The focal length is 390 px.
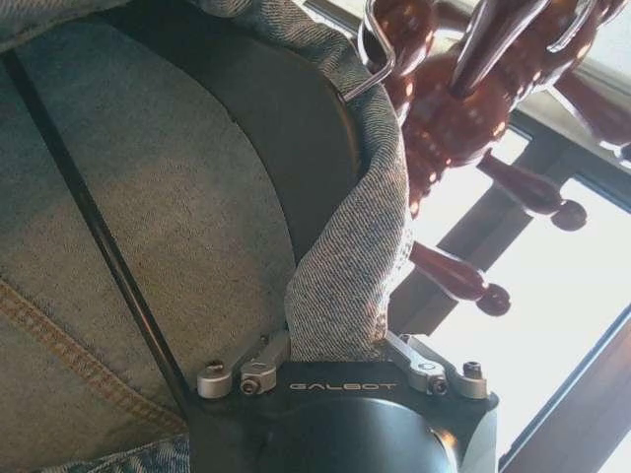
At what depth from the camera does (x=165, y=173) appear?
0.149m

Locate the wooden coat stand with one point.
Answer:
[463, 107]

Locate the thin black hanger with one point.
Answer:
(100, 235)

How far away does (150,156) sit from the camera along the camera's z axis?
0.486ft

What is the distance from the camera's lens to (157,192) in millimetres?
149

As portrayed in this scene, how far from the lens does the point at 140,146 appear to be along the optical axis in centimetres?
14.8
